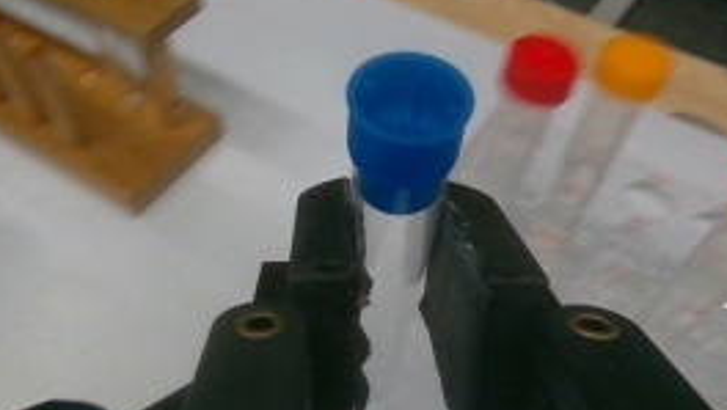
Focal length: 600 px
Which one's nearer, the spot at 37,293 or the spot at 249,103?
The spot at 37,293
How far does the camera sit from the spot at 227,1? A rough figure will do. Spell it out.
Fifteen inches
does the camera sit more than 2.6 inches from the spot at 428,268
Yes
